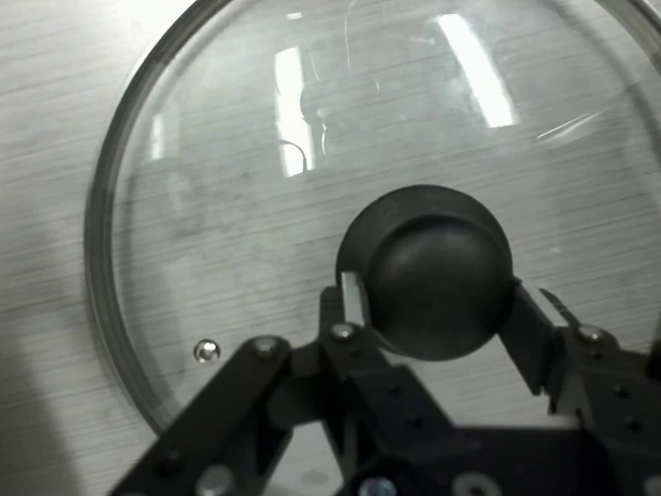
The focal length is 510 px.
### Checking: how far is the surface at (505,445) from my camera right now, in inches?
3.6

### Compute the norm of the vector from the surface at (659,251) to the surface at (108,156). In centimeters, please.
22.4

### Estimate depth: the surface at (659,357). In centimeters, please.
11.7

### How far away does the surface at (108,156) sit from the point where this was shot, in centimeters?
19.1

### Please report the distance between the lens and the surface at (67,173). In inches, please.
8.3

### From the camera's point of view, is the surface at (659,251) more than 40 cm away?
No.

